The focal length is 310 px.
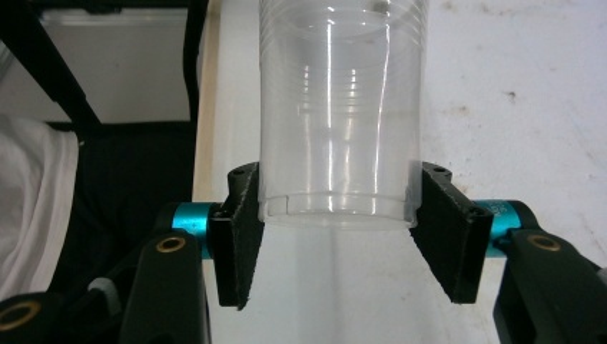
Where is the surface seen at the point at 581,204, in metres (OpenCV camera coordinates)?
(0.200, 0.023, 0.222)

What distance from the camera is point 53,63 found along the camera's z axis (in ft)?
1.442

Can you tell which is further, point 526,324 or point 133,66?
point 133,66

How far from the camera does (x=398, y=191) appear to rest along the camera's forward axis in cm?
8.7

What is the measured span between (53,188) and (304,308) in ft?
1.059

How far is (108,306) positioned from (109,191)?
348 millimetres

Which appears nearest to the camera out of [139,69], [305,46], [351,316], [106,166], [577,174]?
[305,46]

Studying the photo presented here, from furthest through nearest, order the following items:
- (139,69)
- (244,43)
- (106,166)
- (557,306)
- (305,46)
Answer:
(139,69)
(106,166)
(244,43)
(305,46)
(557,306)

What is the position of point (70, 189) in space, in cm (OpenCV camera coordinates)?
(-26.2, 2.1, 34.8)

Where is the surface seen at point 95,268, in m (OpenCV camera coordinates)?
(-0.216, 0.101, 0.321)

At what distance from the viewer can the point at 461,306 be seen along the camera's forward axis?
0.622 feet

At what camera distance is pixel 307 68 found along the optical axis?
3.36 inches

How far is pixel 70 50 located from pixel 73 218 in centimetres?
106.9

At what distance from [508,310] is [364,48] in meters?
0.071

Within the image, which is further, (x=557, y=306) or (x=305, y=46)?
(x=305, y=46)

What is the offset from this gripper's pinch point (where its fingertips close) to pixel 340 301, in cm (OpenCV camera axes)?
(1.4, 7.3, 7.9)

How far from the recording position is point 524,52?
11.70 inches

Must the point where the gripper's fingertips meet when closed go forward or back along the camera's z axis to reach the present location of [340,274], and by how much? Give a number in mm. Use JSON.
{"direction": "forward", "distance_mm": 86}

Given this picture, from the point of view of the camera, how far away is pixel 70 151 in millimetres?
375

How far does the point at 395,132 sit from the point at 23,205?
0.398 metres

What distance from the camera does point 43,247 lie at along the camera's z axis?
12.35 inches

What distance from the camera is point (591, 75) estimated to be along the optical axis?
0.282 meters

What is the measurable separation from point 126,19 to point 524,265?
4.772 feet

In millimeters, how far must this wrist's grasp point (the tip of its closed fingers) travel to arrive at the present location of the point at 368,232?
111

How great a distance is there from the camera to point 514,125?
255 millimetres

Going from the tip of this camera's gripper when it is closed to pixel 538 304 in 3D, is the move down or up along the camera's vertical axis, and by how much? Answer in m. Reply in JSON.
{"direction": "down", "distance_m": 0.017}

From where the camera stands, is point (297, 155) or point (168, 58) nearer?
point (297, 155)
